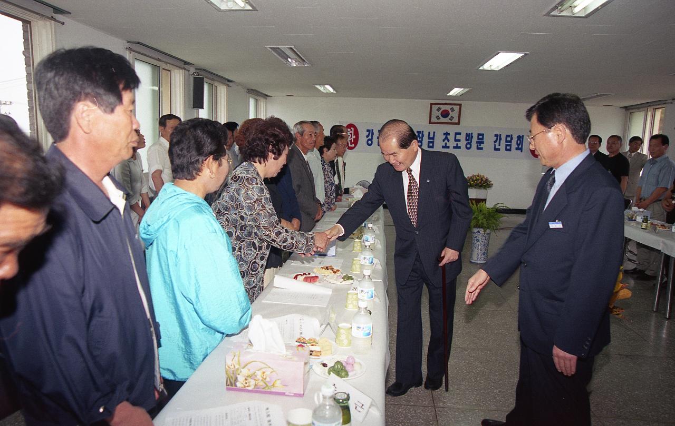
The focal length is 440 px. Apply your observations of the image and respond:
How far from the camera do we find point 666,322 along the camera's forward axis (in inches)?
160

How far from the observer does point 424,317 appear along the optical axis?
3969 millimetres

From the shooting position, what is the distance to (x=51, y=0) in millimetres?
4098

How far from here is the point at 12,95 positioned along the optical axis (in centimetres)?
418

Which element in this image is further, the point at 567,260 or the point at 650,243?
the point at 650,243

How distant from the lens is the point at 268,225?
2.12 m

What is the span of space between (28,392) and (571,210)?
5.59 feet

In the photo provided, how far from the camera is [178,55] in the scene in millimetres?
6652

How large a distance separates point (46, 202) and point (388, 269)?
511cm

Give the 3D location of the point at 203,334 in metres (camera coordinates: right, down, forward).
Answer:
(-0.47, 0.42, 1.52)

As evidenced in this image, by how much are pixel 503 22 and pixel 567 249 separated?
343 centimetres

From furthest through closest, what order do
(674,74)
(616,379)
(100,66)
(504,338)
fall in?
(674,74) > (504,338) > (616,379) > (100,66)

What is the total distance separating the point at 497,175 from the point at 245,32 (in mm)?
8716

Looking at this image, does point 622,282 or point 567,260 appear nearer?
point 567,260

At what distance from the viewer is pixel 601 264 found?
1.52m

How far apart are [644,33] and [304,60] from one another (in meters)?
4.37

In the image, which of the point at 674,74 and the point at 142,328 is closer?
the point at 142,328

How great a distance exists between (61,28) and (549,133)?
5039 millimetres

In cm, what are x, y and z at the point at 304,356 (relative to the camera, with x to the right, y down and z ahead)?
(-10, 41, 126)

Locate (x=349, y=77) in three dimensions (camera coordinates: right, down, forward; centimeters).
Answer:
(22, -254, 816)

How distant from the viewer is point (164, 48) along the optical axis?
20.4 ft

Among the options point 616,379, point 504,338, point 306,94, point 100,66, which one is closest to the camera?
point 100,66

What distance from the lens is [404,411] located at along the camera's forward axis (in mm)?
2502
